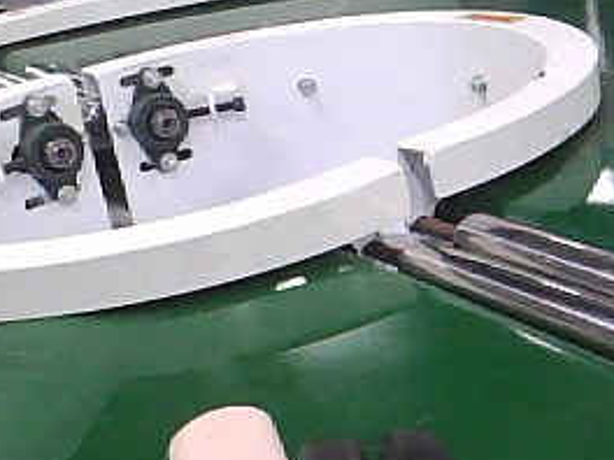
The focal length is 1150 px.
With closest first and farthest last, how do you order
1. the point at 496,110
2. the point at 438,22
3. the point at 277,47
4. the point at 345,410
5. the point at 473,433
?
the point at 473,433, the point at 345,410, the point at 496,110, the point at 438,22, the point at 277,47

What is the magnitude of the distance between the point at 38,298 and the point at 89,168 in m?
0.514

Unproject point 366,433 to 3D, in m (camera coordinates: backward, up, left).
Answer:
(-0.482, -0.086, -0.025)

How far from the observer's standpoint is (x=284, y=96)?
1.200m

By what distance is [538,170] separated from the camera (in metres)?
0.766

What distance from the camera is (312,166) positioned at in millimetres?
1210

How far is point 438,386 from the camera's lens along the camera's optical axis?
1.659ft

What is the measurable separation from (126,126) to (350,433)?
0.742m

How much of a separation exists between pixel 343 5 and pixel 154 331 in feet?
3.468

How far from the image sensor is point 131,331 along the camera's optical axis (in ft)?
2.046

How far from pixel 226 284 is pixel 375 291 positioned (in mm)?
91

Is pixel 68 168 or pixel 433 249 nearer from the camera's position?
pixel 433 249

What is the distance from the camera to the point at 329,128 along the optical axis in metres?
1.197

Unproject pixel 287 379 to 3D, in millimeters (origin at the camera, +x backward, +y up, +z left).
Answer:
(-540, -71, 9)

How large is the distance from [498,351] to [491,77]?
563 millimetres

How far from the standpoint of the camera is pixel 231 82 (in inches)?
47.19

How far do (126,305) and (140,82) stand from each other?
556 mm

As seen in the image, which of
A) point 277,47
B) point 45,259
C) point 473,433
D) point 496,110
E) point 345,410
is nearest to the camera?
point 473,433

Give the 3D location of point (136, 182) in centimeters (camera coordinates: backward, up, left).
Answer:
(-119.5, 4.9, 17.5)

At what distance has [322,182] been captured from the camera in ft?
2.235

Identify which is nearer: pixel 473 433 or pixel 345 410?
pixel 473 433

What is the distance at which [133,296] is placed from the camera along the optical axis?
0.644 m

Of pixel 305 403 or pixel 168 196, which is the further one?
pixel 168 196
